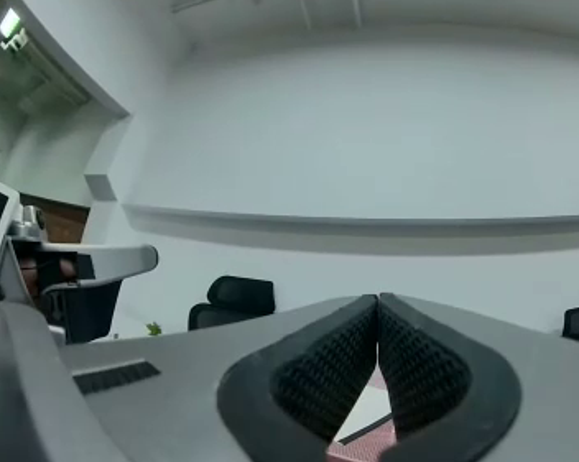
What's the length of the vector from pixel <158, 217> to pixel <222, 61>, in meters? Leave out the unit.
1.398
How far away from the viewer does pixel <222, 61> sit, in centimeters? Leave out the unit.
196.2
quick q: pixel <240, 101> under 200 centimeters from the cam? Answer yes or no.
yes
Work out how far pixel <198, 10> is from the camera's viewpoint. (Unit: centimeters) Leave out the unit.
179.0
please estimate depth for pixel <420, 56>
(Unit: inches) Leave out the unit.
49.5
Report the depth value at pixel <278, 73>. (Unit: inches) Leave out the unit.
65.5
